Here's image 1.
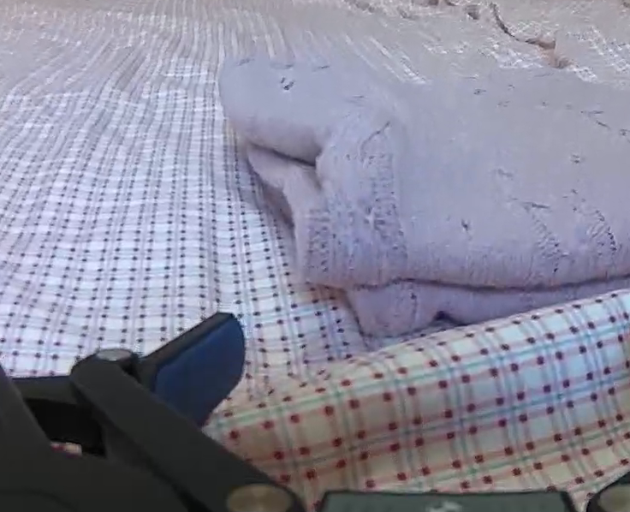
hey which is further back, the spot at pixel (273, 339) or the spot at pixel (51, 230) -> The spot at pixel (51, 230)
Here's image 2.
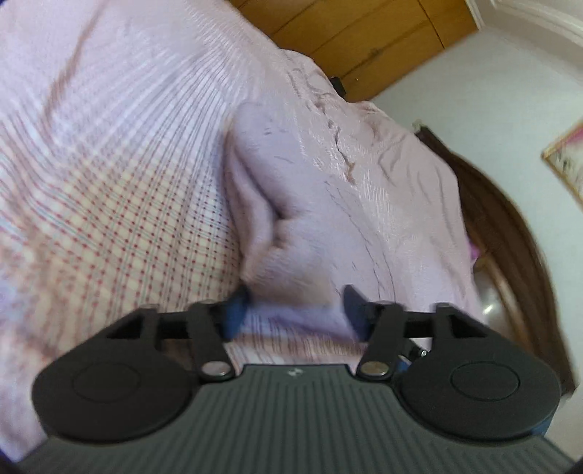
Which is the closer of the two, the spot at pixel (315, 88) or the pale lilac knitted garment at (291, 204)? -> The pale lilac knitted garment at (291, 204)
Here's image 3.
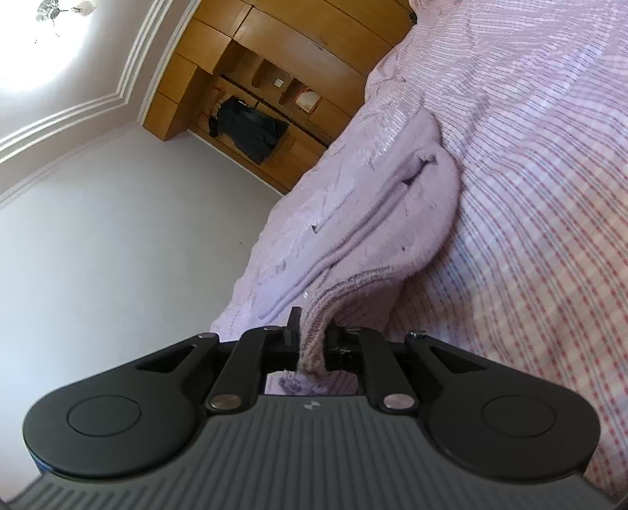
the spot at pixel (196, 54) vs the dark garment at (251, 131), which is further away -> The dark garment at (251, 131)
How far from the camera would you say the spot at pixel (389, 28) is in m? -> 2.287m
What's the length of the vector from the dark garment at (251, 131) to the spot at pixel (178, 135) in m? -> 1.189m
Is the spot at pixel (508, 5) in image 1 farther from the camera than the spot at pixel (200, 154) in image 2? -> Yes
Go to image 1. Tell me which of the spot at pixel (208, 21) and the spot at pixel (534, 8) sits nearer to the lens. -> The spot at pixel (208, 21)
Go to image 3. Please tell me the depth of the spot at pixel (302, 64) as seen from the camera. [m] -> 2.664m
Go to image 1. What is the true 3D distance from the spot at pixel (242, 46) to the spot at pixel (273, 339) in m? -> 0.428m
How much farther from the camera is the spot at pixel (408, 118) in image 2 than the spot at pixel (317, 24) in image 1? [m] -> 1.760m
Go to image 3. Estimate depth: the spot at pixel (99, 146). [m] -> 2.638m
